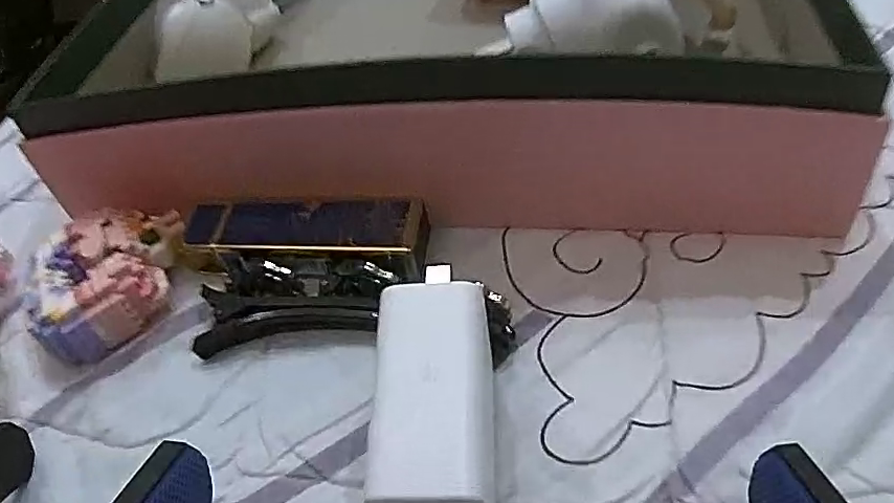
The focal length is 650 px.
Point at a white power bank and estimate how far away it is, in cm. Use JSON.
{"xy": [432, 408], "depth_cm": 12.2}
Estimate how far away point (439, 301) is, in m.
0.137
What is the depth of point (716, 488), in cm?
13.6
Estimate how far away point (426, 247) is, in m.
0.193
